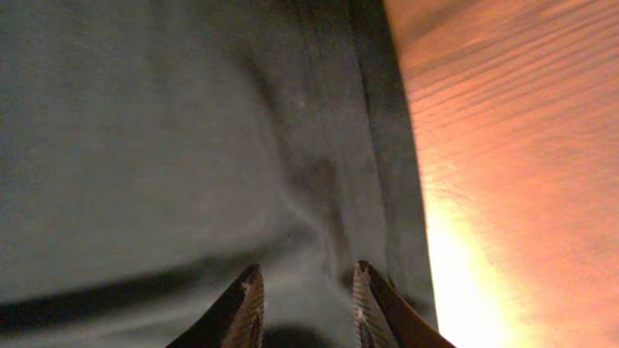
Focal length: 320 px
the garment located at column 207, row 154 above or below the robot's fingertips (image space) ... above
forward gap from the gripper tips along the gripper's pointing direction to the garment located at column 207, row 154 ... 0.074 m
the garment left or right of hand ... left
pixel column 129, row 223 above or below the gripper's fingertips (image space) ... above
